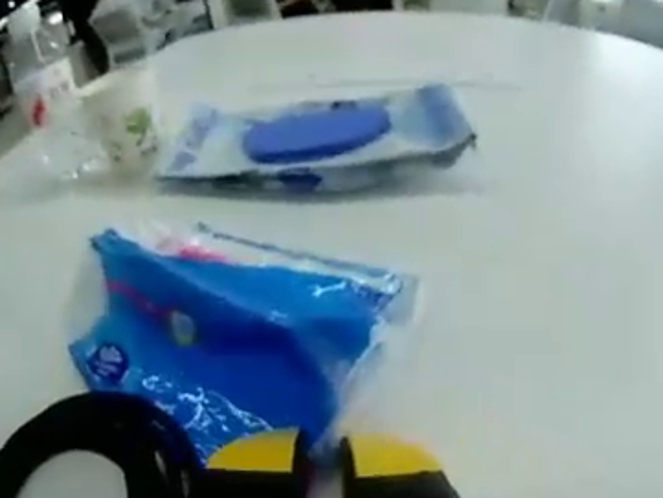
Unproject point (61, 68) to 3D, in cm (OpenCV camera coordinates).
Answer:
(-23.7, -16.3, 25.8)

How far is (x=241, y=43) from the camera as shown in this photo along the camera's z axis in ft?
2.208

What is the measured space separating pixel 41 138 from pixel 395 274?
0.329 m

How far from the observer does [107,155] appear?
0.276 metres

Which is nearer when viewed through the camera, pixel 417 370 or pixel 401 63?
pixel 417 370

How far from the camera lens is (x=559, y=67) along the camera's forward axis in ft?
1.383

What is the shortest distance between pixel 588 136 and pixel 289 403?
0.305 metres

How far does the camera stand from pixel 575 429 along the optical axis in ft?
0.348

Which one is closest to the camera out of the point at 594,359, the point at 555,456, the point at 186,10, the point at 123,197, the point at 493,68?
the point at 555,456

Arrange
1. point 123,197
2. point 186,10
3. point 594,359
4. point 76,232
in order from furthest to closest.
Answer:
point 186,10 > point 123,197 > point 76,232 > point 594,359

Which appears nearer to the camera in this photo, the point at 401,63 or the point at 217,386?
the point at 217,386

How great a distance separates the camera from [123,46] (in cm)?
227.2

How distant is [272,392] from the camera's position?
0.403 feet

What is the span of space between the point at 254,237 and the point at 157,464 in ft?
0.412

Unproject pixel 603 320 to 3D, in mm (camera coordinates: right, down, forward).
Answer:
(118, 30, 137)

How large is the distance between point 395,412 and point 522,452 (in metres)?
0.047

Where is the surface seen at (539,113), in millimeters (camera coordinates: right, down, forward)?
(186, -123, 299)

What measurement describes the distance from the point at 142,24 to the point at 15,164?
2.484 metres

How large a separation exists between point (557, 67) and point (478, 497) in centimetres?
52.3

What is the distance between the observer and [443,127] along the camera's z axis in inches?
8.75

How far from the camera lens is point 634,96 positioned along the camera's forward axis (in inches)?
13.71

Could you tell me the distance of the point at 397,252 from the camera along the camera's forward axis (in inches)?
7.23
